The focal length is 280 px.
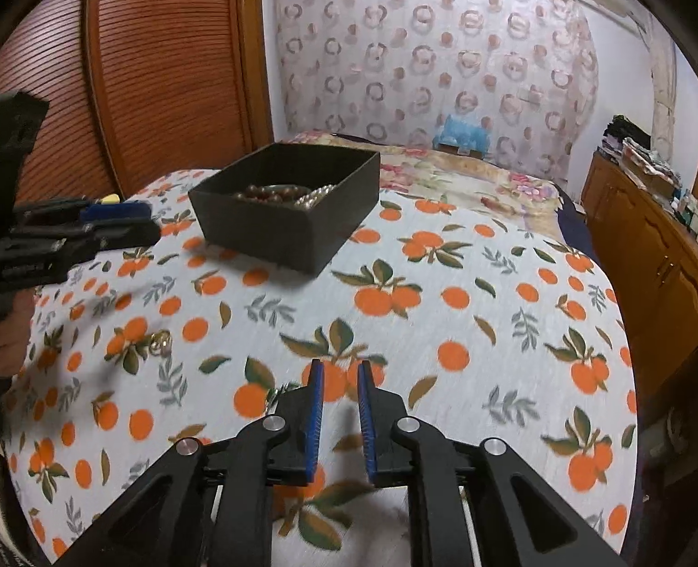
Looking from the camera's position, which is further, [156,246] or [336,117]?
[336,117]

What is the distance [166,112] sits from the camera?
739 millimetres

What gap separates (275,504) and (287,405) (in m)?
0.063

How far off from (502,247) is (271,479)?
252mm

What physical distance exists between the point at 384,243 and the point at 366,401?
162 millimetres

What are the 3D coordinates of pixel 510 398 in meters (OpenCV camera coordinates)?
(0.094, 0.065, 0.134)

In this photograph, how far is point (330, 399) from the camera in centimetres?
14.1

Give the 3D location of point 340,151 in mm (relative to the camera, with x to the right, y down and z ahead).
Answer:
(-8, -131, 259)

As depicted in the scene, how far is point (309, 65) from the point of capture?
5.430 feet

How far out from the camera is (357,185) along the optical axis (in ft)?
0.721

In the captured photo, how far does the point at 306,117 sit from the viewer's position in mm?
1979

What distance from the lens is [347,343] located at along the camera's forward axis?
0.166m

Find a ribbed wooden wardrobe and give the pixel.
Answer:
(173, 83)

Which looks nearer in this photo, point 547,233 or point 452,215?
point 452,215

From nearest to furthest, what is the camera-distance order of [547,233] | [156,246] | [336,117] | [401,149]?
[156,246] < [547,233] < [401,149] < [336,117]

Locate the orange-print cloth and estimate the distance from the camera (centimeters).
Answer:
[480,321], 17.5 centimeters

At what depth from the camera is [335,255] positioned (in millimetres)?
224

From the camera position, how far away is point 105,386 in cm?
13.5

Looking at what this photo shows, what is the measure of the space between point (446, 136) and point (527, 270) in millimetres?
1852
